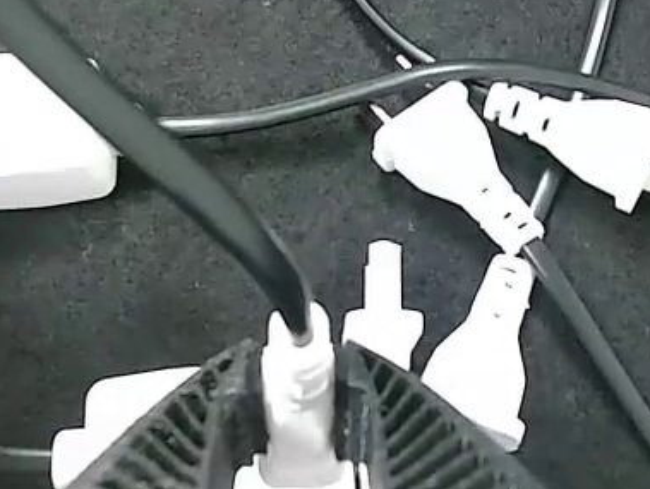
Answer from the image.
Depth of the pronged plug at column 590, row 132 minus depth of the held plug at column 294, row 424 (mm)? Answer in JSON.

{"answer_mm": 37}

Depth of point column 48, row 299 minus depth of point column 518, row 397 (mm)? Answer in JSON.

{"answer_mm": 23}

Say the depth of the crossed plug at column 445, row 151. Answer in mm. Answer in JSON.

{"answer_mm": 162}

